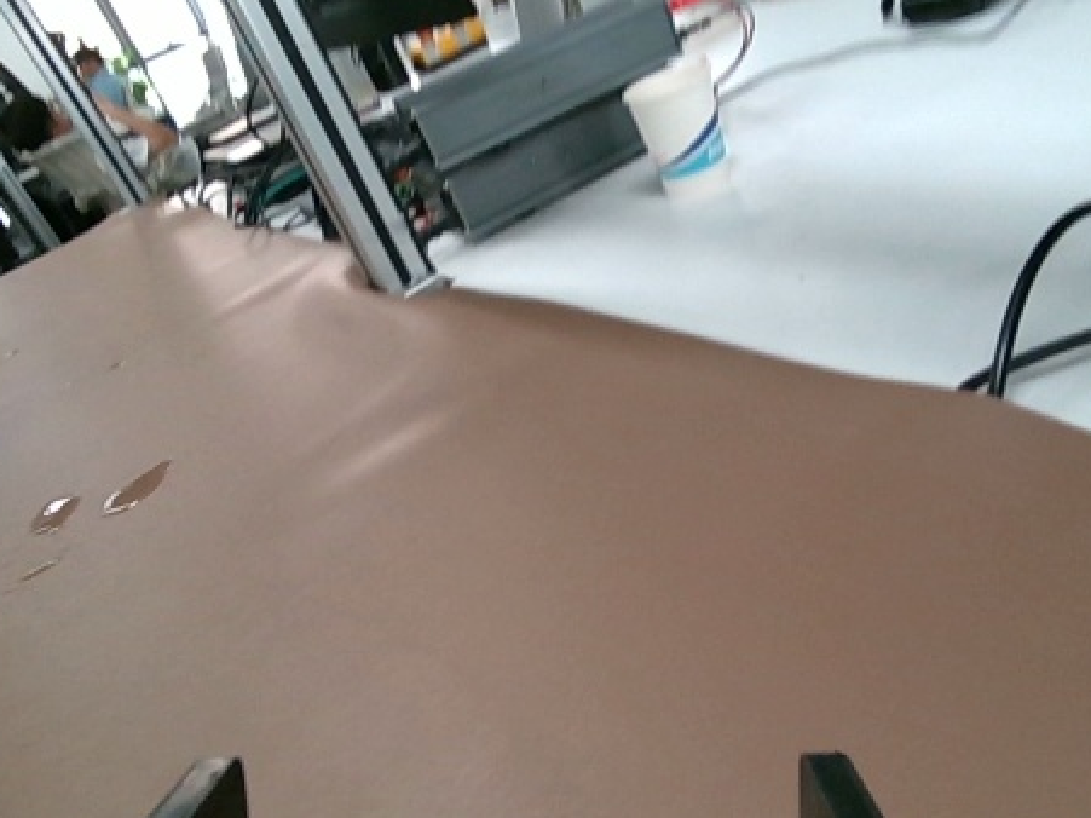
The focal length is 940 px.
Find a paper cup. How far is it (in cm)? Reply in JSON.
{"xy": [671, 105], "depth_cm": 67.4}
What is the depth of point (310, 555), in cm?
46.3
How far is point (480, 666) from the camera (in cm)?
35.4
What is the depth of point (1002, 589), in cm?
29.4
